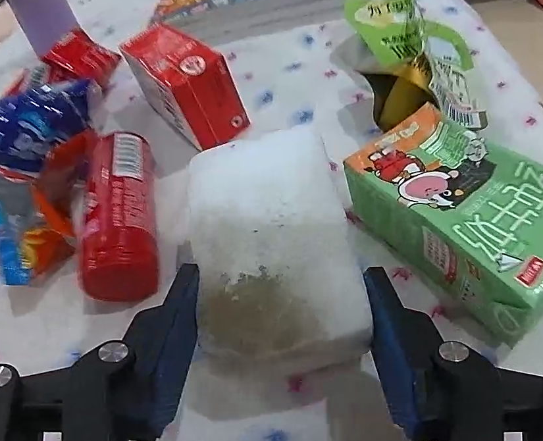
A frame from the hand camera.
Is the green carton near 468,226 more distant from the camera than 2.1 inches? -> yes
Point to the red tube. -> 120,219
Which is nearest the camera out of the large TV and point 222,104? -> I can't tell, because I don't see any large TV.
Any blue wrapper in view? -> yes
